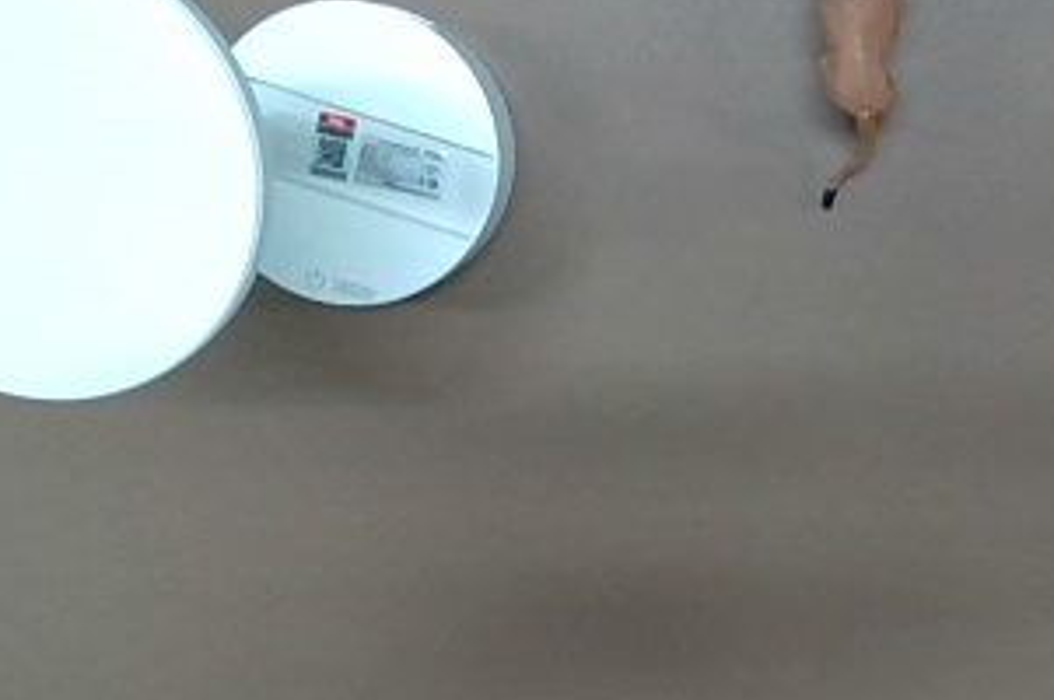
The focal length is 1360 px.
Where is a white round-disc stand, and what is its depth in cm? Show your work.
Position in the image: (50, 176)
Opposite edges: (101, 392), (188, 3)
Apparent size = √((188 - 101)² + (392 - 3)²) = 399 px
Actual size ≈ 10.1 cm
Depth = focal length × actual size / apparent size = 1360 × 10.1 / 399 = 34.4 cm
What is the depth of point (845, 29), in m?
0.496
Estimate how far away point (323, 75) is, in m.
0.519
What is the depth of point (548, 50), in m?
0.545
